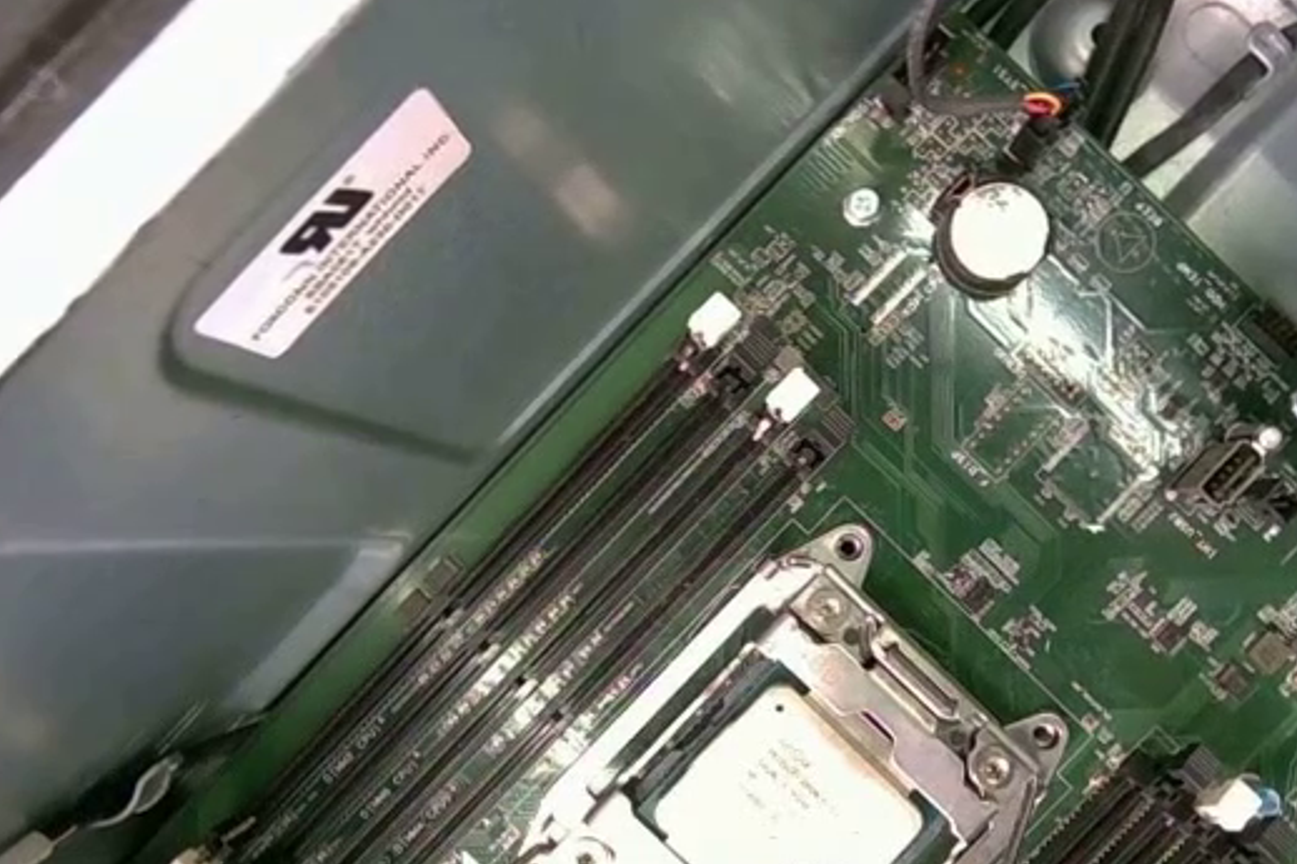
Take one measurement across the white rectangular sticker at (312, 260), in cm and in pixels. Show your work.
Actual size ≈ 3.0 cm
Opposite edges: (233, 343), (449, 117)
Apparent size = √((449 - 233)² + (343 - 117)²) = 313 px
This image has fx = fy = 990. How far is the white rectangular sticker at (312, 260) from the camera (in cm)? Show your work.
Depth = focal length · actual size / apparent size = 990 · 3.0 / 313 = 9.5 cm
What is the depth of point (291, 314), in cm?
9.8
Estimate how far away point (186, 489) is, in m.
0.110
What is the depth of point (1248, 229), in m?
0.216
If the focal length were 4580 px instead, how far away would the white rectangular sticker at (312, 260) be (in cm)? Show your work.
Depth = focal length · actual size / apparent size = 4580 · 3.0 / 313 = 43.9 cm
